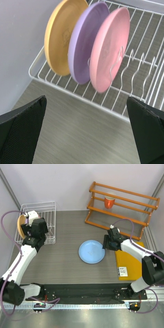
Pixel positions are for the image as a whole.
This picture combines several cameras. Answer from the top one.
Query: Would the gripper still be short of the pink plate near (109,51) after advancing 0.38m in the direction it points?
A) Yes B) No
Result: B
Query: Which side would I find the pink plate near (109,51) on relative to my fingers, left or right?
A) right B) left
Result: A
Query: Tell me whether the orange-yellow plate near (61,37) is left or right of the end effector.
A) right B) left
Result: B
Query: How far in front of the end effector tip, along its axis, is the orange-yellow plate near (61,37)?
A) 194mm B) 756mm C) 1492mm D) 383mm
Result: A
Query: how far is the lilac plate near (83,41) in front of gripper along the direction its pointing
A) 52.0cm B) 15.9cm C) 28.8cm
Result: B
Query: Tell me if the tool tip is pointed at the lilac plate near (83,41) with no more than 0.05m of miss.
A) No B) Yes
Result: B
